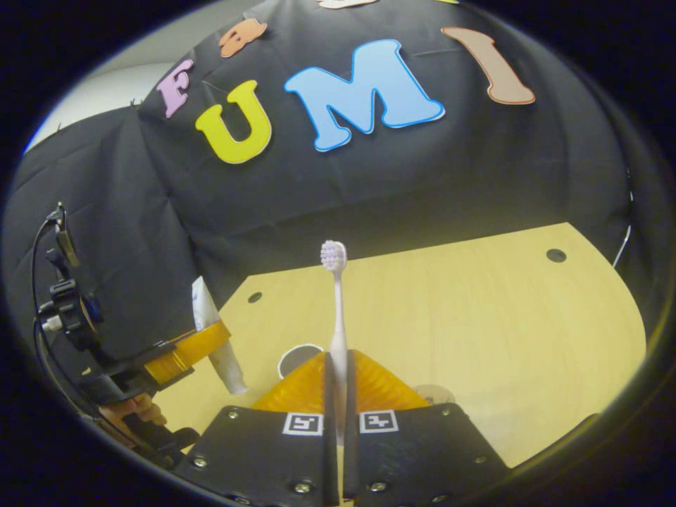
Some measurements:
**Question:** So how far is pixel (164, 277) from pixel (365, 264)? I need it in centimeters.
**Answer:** about 101.2 cm

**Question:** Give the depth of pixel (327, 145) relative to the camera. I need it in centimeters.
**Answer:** about 59.3 cm

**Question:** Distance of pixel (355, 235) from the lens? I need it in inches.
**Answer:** about 28.7 in

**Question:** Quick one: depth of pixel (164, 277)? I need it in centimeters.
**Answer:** about 94.4 cm

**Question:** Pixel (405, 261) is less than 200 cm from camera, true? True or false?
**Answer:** true

